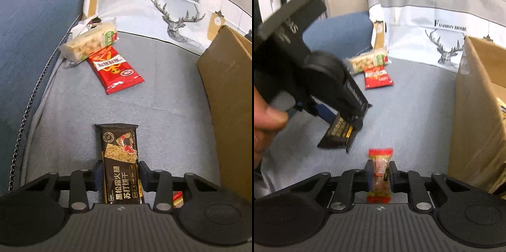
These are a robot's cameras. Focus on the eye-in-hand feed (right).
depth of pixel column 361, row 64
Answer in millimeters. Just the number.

357

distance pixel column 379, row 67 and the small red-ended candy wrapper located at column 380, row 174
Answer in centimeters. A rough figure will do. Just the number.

33

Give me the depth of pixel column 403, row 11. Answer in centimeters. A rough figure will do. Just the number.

44

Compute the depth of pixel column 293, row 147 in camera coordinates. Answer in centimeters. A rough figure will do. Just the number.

22

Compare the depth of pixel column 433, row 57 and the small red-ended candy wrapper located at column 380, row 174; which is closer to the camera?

small red-ended candy wrapper located at column 380, row 174

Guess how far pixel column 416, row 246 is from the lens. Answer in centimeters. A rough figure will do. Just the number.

3

